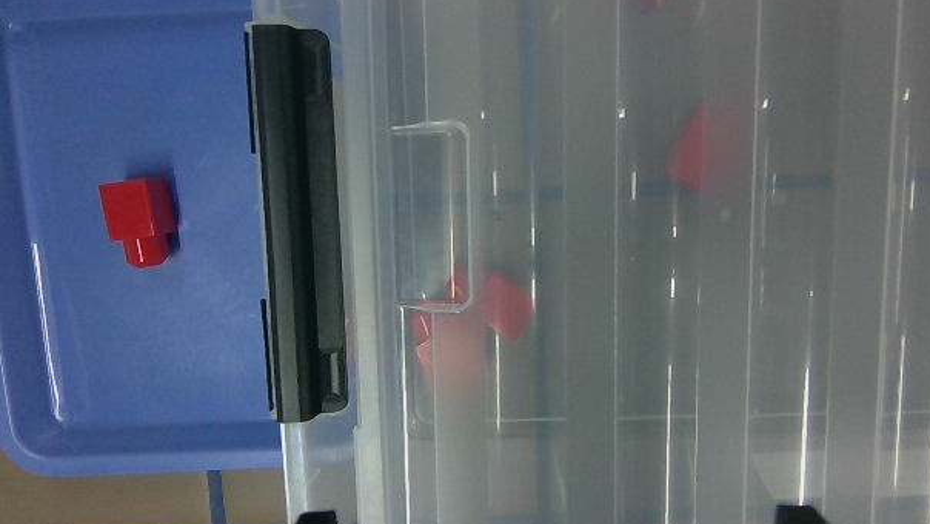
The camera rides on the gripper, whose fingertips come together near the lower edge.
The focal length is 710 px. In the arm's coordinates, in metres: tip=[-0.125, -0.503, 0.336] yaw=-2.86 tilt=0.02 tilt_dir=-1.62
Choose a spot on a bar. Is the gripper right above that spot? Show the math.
Bar: pixel (301, 218)
Going straight down, the gripper lands at: (515, 303)
Offset right in the image ≈ -0.097 m
Offset up in the image ≈ 0.067 m
Image right, in the arm's axes = (cos(yaw), sin(yaw)) = (cos(-2.86), sin(-2.86)) = (-0.961, -0.278)
Image up, in the arm's axes = (-sin(yaw), cos(yaw)) = (0.278, -0.961)
Move = offset right · image right + offset up · image up = -0.097 · (-0.961, -0.278) + 0.067 · (0.278, -0.961) = (0.112, -0.037) m
Goal = tip + move = (-0.125, -0.503) + (0.112, -0.037) = (-0.013, -0.540) m
Length of the move = √(0.112² + (-0.037)²) = 0.118 m
Lined up (within 0.02 m)? 0.118 ≥ 0.02, so no
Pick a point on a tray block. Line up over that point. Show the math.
Tray block: pixel (139, 214)
Going straight down, the gripper lands at: (515, 303)
Offset right in the image ≈ -0.241 m
Offset up in the image ≈ 0.068 m
Image right, in the arm's axes = (cos(yaw), sin(yaw)) = (cos(-2.86), sin(-2.86)) = (-0.961, -0.278)
Image up, in the arm's axes = (-sin(yaw), cos(yaw)) = (0.278, -0.961)
Move = offset right · image right + offset up · image up = -0.241 · (-0.961, -0.278) + 0.068 · (0.278, -0.961) = (0.251, 0.002) m
Goal = tip + move = (-0.125, -0.503) + (0.251, 0.002) = (0.126, -0.501) m
Length of the move = √(0.251² + 0.002²) = 0.251 m
Already lined up (within 0.02 m)? 0.251 ≥ 0.02, so no
